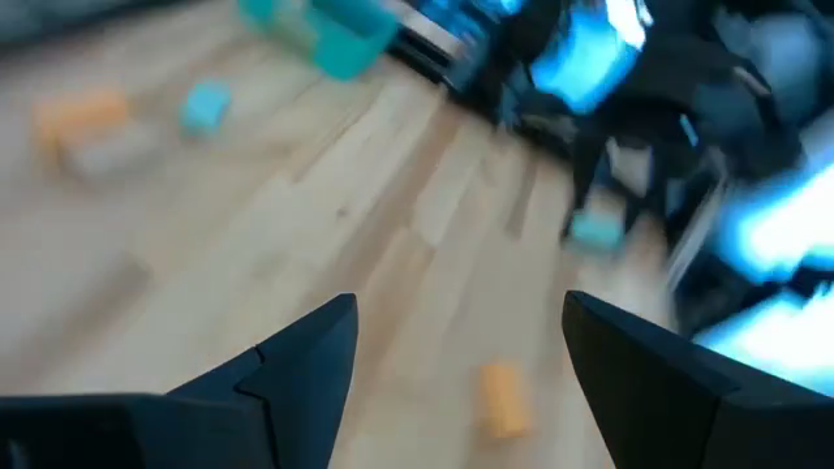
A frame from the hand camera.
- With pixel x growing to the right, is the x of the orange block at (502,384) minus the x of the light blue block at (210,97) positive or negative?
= positive
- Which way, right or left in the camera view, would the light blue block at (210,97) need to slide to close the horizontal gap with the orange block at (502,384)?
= right
